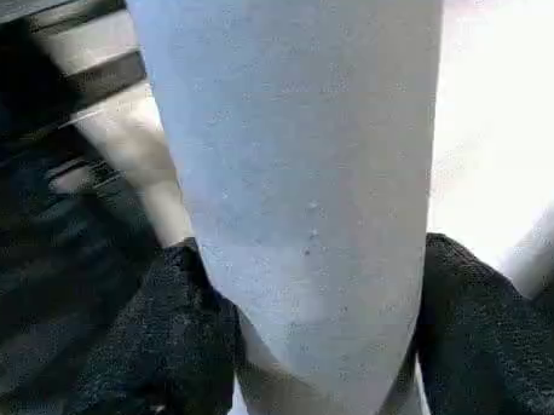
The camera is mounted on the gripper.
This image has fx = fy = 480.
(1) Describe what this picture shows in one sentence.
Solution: A large pale object that narrows toward the bottom fills the middle of the view, with a dark, rough-looking gripper finger on each side and a blurry background.
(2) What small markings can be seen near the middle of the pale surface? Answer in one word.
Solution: Spots
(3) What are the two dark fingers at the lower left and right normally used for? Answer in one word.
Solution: Gripping
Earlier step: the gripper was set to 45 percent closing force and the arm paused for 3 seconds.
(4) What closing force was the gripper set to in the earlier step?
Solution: 45 percent
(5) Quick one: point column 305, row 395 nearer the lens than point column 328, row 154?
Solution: no
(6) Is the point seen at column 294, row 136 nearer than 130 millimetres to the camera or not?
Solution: yes
